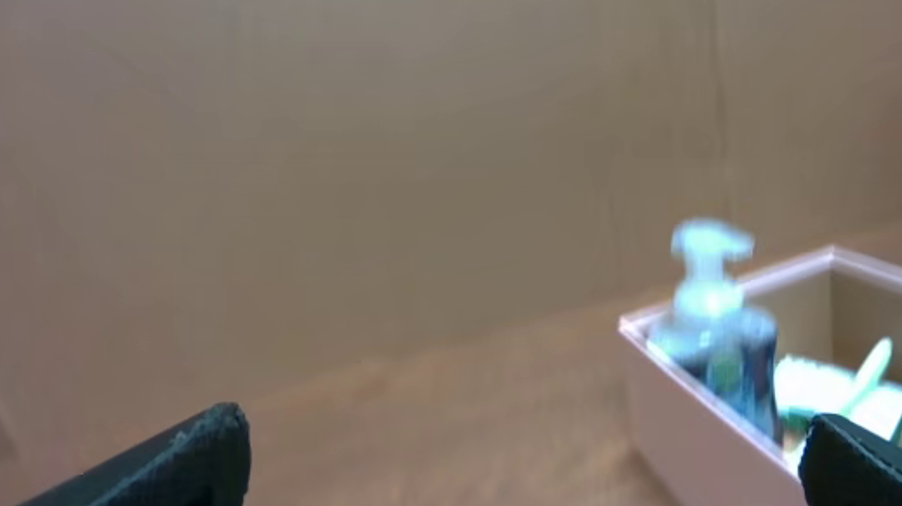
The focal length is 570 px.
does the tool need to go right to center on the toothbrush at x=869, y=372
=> Yes.
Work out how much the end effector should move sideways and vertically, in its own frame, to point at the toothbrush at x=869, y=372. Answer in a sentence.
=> The in-plane displacement from the gripper axis to the toothbrush at x=869, y=372 amounts to 0.232 m right and 0.182 m down.
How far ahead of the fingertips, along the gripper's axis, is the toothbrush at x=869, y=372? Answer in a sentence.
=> The approach-axis offset between the TCP and the toothbrush at x=869, y=372 is 0.232 m.
